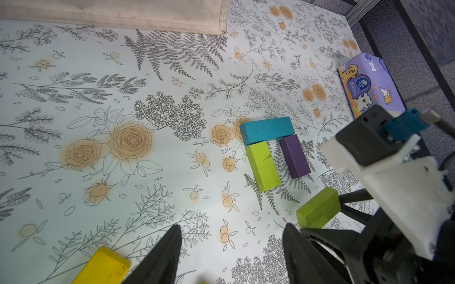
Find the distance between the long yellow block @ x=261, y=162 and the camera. 21.6 centimetres
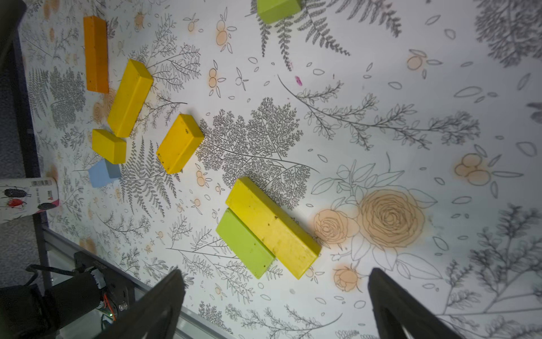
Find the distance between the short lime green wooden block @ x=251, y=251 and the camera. 16.6 centimetres
